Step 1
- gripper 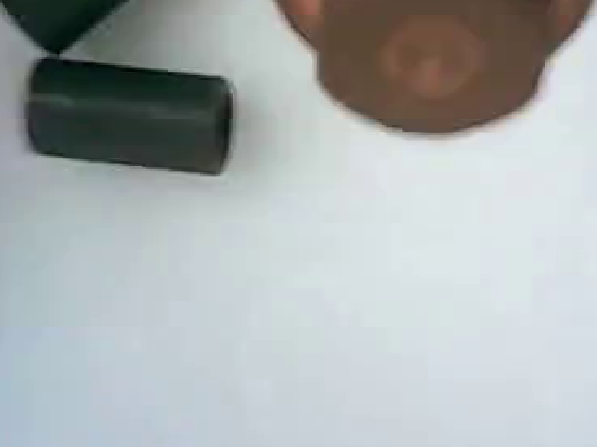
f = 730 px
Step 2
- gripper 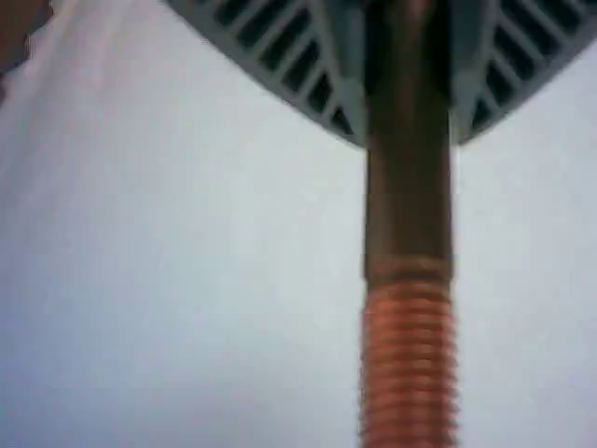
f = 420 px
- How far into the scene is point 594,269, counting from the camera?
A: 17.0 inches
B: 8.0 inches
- B
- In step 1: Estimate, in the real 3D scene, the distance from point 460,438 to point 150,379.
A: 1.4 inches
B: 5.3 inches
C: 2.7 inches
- B
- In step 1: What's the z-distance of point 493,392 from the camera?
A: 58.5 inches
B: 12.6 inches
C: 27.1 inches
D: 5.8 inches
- B
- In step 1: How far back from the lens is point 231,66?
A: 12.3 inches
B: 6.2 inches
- A
